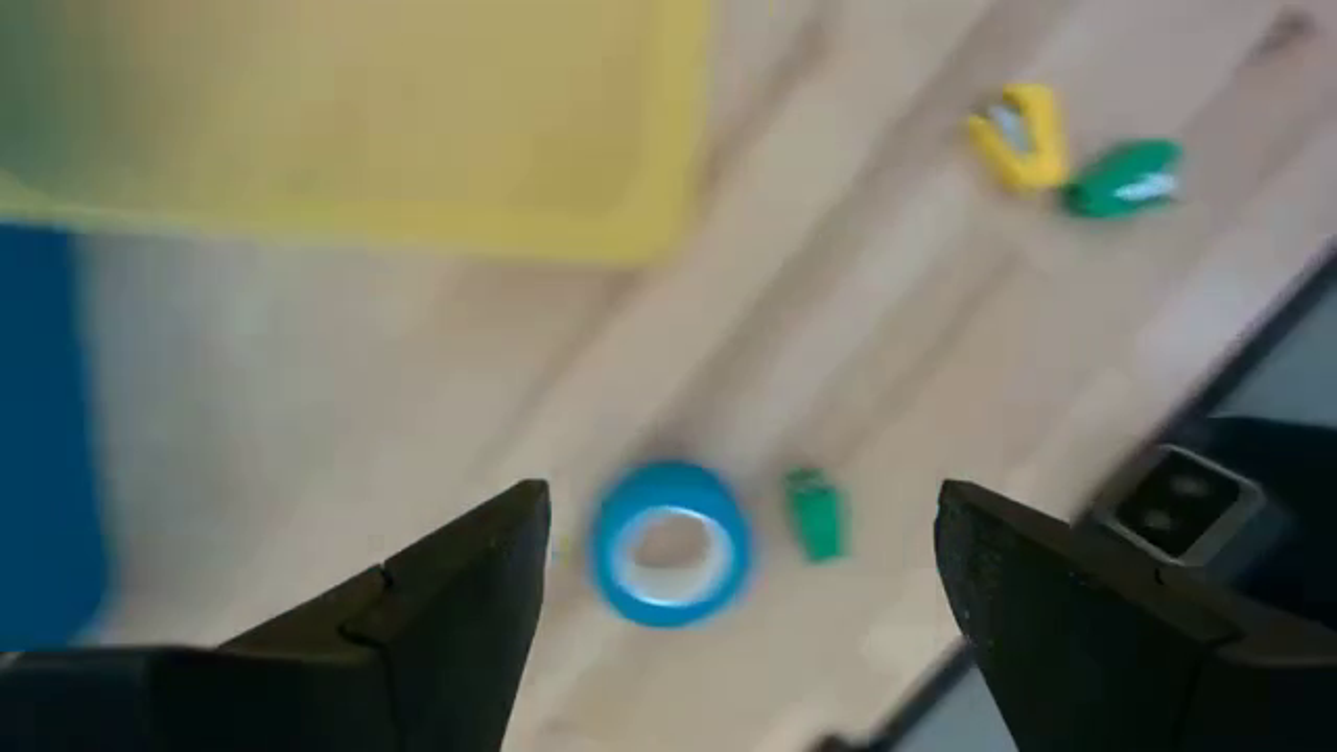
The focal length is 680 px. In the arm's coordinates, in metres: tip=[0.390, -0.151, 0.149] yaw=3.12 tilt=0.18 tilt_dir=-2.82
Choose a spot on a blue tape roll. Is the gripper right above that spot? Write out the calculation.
Blue tape roll: pixel (669, 548)
Spot straight below the gripper: (632, 319)
Error right in the image ≈ 0.011 m
Error up in the image ≈ -0.087 m
Image right, in the arm's axes = (cos(yaw), sin(yaw)) = (cos(3.12), sin(3.12)) = (-1.000, 0.022)
Image up, in the arm's axes = (-sin(yaw), cos(yaw)) = (-0.022, -1.000)
Move = error right × image right + error up × image up = 0.011 × (-1.000, 0.022) + (-0.087) × (-0.022, -1.000) = (-0.009, 0.087) m
New position = tip + move = (0.390, -0.151) + (-0.009, 0.087) = (0.381, -0.064) m
Length of the move = √((-0.009)² + 0.087²) = 0.087 m
Lined up (within 0.02 m)? 0.087 ≥ 0.02, so no
